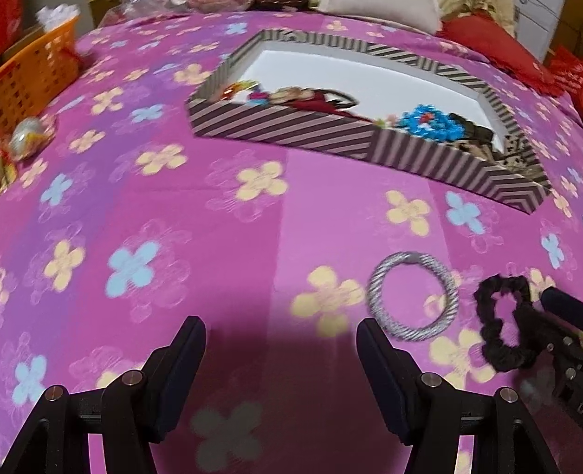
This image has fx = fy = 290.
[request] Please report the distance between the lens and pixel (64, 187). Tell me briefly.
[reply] Measured from the camera, pixel (64, 187) is 19.6 cm away.
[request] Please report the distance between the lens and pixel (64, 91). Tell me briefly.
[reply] Measured from the camera, pixel (64, 91) is 32.4 cm away.
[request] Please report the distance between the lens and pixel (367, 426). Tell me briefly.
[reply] Measured from the camera, pixel (367, 426) is 11.6 cm away.
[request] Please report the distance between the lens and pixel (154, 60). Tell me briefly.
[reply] Measured from the camera, pixel (154, 60) is 35.3 cm away.
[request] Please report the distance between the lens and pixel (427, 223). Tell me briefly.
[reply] Measured from the camera, pixel (427, 223) is 18.9 cm away.
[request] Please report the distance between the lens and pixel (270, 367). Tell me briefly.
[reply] Measured from the camera, pixel (270, 367) is 13.2 cm away.
